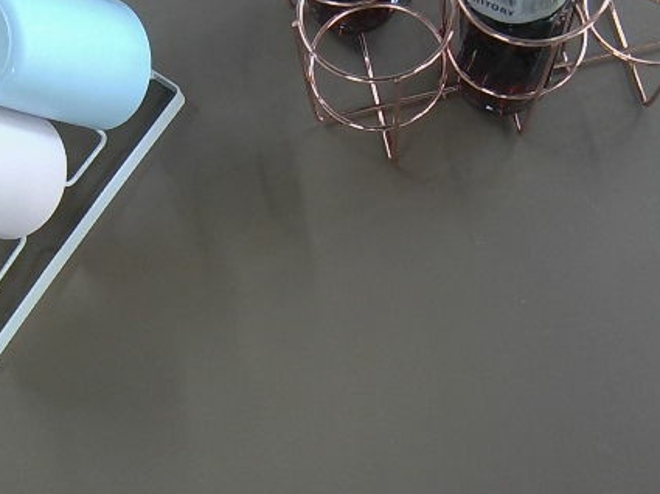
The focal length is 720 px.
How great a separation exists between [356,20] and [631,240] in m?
0.237

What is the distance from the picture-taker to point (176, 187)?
50.7cm

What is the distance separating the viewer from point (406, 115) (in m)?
0.507

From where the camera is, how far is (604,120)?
49.2 centimetres

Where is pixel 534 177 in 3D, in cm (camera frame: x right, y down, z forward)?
(13.8, -4.6, 48.6)

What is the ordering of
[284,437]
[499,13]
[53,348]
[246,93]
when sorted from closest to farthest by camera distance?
[499,13] → [284,437] → [53,348] → [246,93]

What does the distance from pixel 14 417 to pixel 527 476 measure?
1.081 ft

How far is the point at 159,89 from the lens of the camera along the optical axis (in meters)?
0.522

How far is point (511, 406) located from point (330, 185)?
0.189m

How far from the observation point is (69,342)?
482 millimetres

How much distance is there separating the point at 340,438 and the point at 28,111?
0.860 ft

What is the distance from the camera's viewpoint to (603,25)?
51.2cm

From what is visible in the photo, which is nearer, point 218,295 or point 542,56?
point 542,56

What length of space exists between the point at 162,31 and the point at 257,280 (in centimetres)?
20.3

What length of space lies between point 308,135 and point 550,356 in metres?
0.221

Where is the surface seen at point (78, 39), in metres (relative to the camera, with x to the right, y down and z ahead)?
(-0.132, -0.109, 0.392)

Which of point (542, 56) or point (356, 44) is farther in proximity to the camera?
point (356, 44)

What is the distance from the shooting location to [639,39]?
50.6 centimetres

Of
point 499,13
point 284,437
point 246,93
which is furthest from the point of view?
point 246,93

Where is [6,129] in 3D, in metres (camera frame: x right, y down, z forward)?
(-0.170, -0.061, 0.389)

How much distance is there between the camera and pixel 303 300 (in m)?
0.476

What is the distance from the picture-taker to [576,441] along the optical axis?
43.6cm

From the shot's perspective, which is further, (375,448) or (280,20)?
(280,20)
